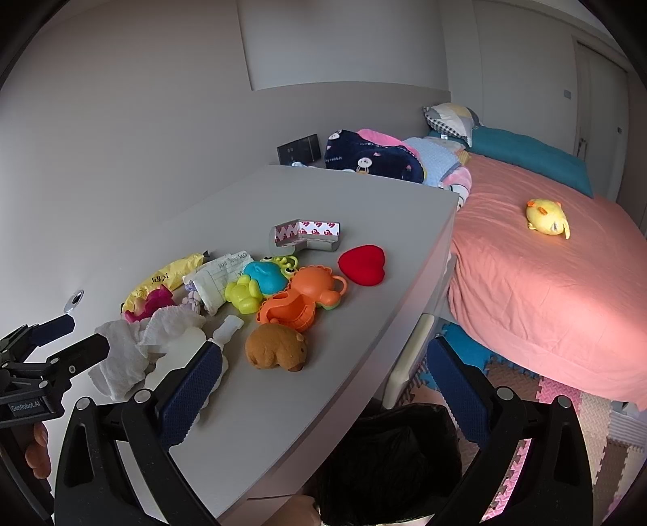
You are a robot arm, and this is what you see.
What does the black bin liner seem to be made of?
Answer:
Thin plastic
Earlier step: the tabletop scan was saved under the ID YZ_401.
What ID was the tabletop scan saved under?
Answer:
The tabletop scan was saved under the ID YZ_401.
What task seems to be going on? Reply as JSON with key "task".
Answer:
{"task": "tidying up items on a table"}
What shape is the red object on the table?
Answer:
It is shaped like a heart.
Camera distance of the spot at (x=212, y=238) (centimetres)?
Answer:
Approximately 35.7 cm.
